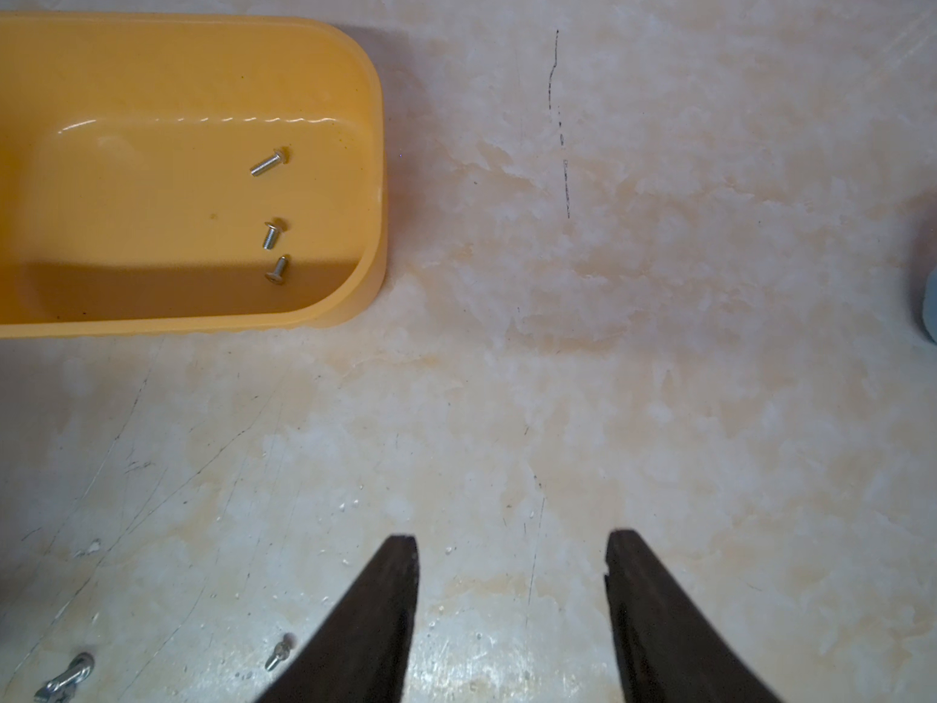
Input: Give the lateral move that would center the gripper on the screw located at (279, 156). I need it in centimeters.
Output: left: 15.5 cm
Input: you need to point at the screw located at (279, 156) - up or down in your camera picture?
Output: up
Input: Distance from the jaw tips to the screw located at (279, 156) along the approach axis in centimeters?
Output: around 23.3 cm
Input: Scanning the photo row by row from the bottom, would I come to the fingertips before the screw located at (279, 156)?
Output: yes
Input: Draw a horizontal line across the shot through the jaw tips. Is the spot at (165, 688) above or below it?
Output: below
